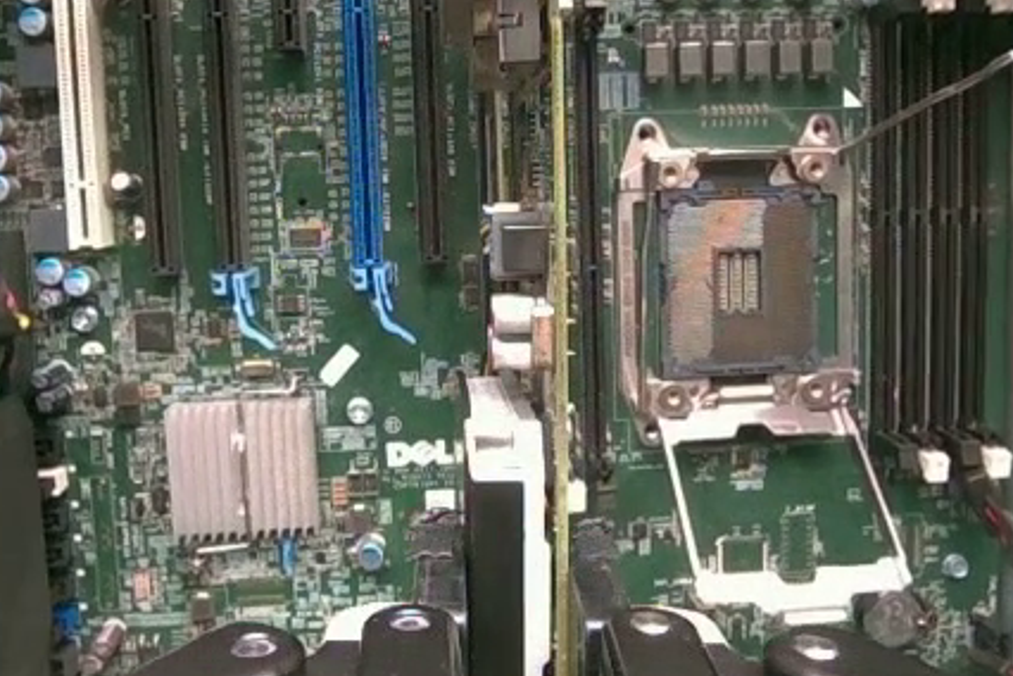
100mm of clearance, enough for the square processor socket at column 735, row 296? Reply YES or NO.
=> YES.
